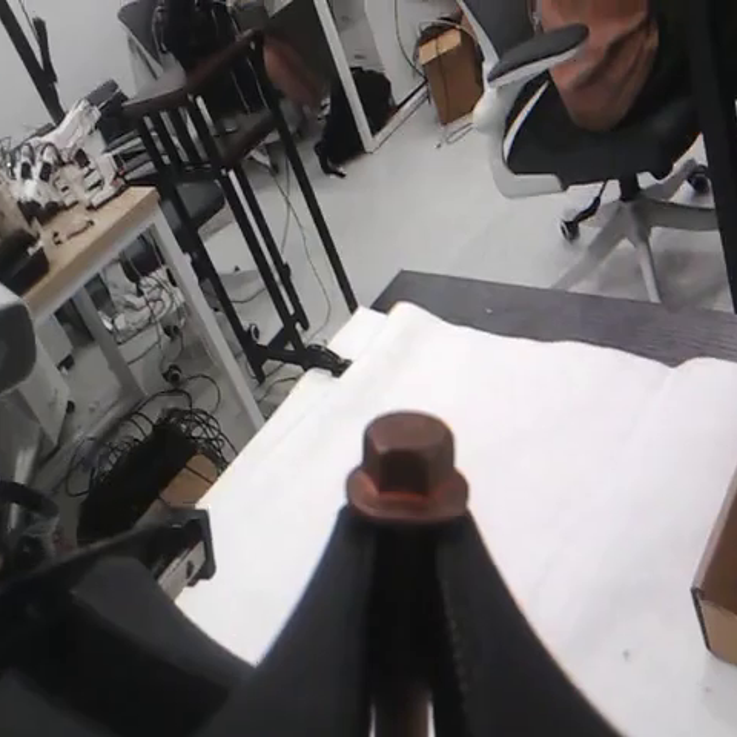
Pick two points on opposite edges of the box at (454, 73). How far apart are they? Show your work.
Actual span ~ 35.4 cm
Edge pixels: (440, 33), (468, 113)
Apparent span = sqrt((468 - 440)**2 + (113 - 33)**2) = 85 px
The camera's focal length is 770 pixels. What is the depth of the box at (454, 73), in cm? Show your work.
Depth = focal length * actual span / apparent span = 770 * 35.4 / 85 = 320.7 cm
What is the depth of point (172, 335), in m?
2.44
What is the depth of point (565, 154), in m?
1.53
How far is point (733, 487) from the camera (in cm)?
40.7
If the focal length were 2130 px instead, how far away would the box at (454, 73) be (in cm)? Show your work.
Depth = focal length * actual span / apparent span = 2130 * 35.4 / 85 = 887.1 cm
